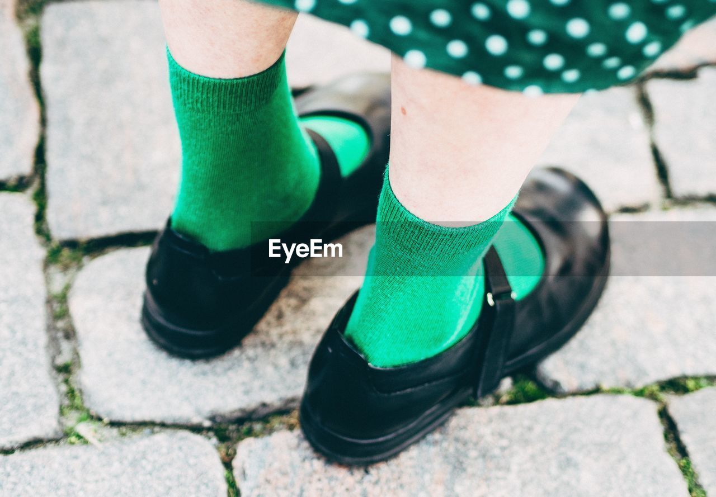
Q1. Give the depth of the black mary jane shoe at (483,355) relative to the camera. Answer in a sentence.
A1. From where the picture was taken, the black mary jane shoe at (483,355) is about 52.7cm away.

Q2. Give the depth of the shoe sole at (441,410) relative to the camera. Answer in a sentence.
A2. From where the picture was taken, the shoe sole at (441,410) is about 54.1cm away.

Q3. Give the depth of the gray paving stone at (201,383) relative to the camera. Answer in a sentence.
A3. From where the picture was taken, the gray paving stone at (201,383) is about 56.3cm away.

